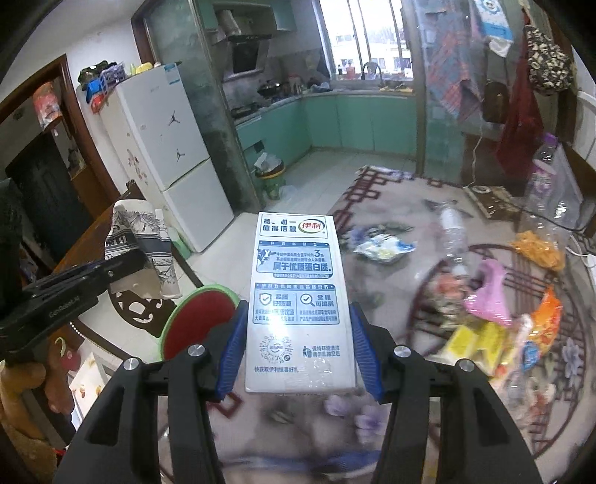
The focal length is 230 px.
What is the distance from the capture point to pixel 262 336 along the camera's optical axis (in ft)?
0.326

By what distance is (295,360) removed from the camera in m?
0.094

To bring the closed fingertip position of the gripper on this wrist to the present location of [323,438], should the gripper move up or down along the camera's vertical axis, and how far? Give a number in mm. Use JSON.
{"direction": "down", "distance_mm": 195}

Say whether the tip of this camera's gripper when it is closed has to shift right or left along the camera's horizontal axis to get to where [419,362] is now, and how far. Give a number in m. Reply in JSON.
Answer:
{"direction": "right", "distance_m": 0.042}

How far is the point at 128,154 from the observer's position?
1185mm

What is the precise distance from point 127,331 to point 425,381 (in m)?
1.905

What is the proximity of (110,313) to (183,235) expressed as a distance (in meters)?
1.035

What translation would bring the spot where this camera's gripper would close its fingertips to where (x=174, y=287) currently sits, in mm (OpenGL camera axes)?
(-103, 7, -37)

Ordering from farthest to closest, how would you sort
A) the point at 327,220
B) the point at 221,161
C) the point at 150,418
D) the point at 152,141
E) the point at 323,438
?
the point at 221,161 > the point at 152,141 > the point at 323,438 > the point at 327,220 > the point at 150,418

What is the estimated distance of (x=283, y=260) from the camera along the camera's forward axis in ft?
0.412

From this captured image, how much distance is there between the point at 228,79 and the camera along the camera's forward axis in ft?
6.149

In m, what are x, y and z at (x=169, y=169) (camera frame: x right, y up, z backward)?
(-0.869, 0.549, -1.298)

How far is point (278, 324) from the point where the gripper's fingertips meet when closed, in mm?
28

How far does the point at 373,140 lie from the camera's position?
2.288 metres

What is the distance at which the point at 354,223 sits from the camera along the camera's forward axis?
477 millimetres

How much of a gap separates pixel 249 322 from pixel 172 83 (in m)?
1.703

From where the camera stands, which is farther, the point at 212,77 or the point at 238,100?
the point at 238,100

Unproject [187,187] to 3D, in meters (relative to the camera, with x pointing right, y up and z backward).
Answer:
(-0.799, 0.460, -1.466)

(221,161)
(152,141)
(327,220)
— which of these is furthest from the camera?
(221,161)

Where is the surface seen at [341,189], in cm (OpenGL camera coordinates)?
(37.9, 54.4, -196.0)

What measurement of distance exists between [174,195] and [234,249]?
0.610 metres

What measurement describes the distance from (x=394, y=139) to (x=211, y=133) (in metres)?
1.848

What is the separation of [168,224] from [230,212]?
55.2 cm

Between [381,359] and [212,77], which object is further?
[212,77]

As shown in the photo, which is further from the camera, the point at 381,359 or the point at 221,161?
the point at 221,161

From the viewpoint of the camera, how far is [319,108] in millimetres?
2290

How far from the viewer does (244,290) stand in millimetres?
1390
